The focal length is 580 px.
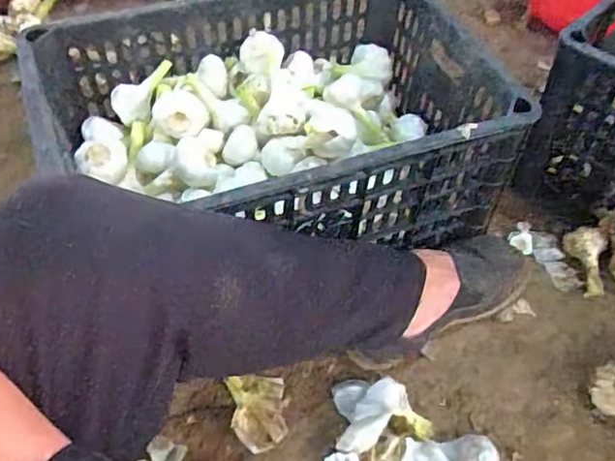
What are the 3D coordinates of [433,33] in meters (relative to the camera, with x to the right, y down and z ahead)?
(0.146, -0.228, 0.663)

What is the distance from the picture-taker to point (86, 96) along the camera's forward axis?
65.8cm

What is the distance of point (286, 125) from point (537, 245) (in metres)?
0.338

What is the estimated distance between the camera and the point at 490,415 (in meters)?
0.570

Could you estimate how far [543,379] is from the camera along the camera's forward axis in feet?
1.939

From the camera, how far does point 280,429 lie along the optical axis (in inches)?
22.50

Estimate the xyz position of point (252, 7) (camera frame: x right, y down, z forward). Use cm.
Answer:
(-6.2, -25.0, 64.6)

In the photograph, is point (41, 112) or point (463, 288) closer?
point (41, 112)

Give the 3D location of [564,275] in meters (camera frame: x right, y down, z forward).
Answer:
(0.299, 0.052, 0.666)

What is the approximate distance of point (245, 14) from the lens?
653 millimetres

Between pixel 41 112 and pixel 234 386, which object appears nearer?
pixel 41 112

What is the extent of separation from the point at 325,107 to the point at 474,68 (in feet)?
0.553

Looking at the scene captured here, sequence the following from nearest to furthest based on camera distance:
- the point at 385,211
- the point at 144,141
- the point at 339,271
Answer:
the point at 339,271
the point at 385,211
the point at 144,141

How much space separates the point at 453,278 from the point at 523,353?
0.402 feet

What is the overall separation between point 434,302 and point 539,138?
10.55 inches

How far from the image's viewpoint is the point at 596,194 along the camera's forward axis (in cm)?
67.3

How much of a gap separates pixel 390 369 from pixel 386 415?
6.8 centimetres

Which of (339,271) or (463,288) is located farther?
(463,288)

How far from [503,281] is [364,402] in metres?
0.195

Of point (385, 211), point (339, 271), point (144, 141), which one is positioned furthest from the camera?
point (144, 141)

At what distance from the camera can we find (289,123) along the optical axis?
0.605 meters

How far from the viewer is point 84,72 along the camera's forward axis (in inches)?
25.24

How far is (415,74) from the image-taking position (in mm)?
703
